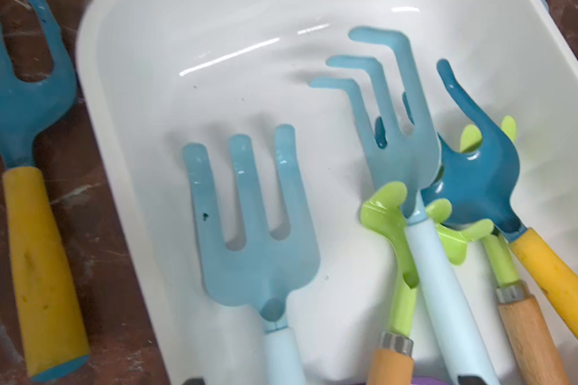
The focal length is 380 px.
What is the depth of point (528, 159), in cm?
26.5
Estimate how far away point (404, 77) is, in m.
0.206
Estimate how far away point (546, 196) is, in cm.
26.1
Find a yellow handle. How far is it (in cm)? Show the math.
Location: (51, 325)
Edges: (19, 167), (61, 375)
Size in the image = sqrt((61 - 19)^2 + (375 - 167)^2) = 212 px
Real size ≈ 10.2 cm
Depth = focal length * real size / size in the image = 380 * 10.2 / 212 = 18.3 cm
